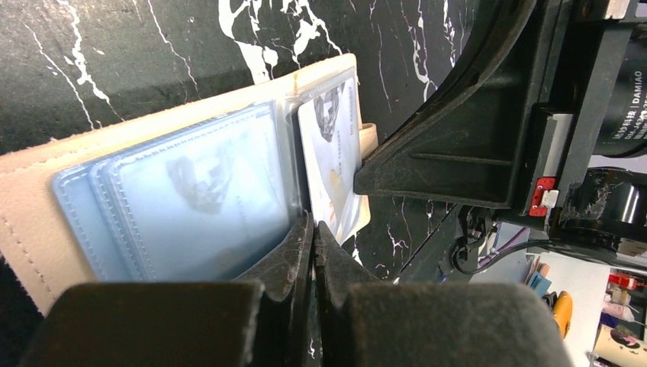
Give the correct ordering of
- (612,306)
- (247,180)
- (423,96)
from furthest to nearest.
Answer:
(612,306) → (423,96) → (247,180)

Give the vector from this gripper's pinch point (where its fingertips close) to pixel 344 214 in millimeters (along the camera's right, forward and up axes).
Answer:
(17, 32, 3)

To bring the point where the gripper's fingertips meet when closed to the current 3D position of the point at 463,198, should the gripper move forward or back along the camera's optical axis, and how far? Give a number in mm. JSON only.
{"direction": "forward", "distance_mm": 22}

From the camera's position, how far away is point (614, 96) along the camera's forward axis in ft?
0.46

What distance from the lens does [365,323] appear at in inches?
1.21

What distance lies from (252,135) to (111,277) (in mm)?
64

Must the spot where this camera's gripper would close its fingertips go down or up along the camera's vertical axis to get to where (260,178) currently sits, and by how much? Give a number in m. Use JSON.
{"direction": "up", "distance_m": 0.021}

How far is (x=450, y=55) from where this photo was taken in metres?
0.27

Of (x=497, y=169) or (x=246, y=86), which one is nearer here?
(x=246, y=86)

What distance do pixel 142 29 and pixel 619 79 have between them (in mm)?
188

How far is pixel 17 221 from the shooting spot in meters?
0.08

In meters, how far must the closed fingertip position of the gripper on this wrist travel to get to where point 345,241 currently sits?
0.06

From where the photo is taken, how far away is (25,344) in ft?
0.32

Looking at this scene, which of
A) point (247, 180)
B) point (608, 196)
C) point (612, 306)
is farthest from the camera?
point (612, 306)

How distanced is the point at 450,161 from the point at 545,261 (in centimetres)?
75.8

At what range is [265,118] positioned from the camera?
12.8 centimetres

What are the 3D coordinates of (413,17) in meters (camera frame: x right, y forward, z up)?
(0.063, 0.217, 0.111)

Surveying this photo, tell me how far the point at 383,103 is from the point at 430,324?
0.634 ft

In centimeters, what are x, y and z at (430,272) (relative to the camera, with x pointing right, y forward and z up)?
(11.1, 32.3, -8.4)

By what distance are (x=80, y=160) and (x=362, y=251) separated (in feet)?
0.56

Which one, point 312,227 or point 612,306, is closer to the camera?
point 312,227

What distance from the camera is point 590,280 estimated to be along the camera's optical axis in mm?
2503

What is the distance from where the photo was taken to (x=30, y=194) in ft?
0.27

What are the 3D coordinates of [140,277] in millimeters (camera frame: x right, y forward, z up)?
(-55, 101, -28)

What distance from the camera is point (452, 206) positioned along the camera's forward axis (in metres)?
0.33

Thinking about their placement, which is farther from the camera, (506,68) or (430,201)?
(430,201)
